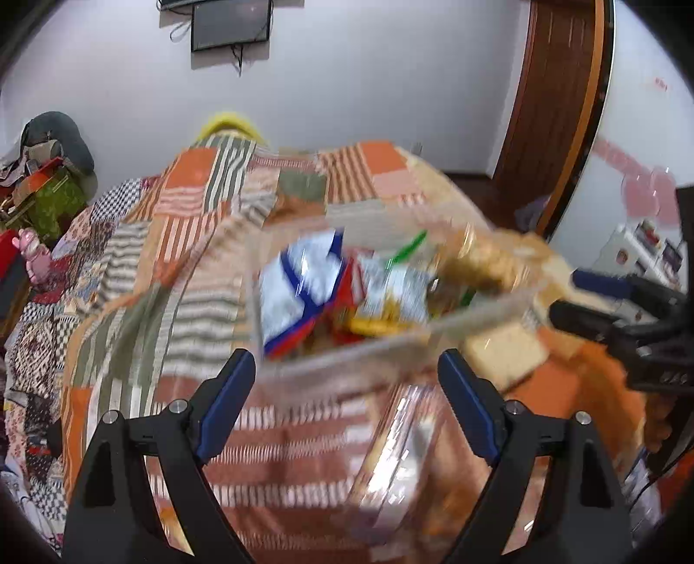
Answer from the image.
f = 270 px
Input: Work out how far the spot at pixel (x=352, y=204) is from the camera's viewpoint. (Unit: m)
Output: 0.541 metres
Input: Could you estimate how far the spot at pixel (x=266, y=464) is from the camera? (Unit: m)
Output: 0.162 metres
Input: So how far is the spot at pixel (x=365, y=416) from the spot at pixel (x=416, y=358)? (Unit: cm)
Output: 6.0 centimetres
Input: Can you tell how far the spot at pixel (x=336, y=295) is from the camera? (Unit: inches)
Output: 7.1 inches
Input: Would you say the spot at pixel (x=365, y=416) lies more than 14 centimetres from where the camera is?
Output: yes
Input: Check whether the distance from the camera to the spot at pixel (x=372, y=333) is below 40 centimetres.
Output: yes
